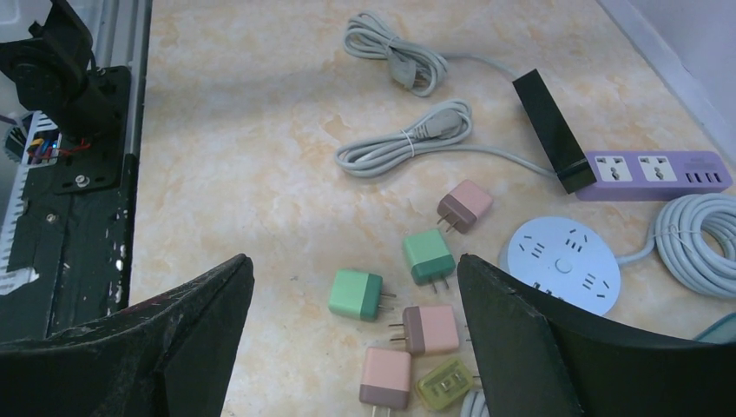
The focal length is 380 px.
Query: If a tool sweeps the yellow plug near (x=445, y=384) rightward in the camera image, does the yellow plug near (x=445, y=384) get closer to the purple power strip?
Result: Yes
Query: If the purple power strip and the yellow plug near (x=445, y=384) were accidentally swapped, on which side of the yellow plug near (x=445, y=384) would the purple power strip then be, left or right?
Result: Left
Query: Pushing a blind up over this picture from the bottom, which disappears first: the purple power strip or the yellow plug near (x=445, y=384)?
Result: The yellow plug
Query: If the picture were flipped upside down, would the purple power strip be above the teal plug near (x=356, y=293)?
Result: No
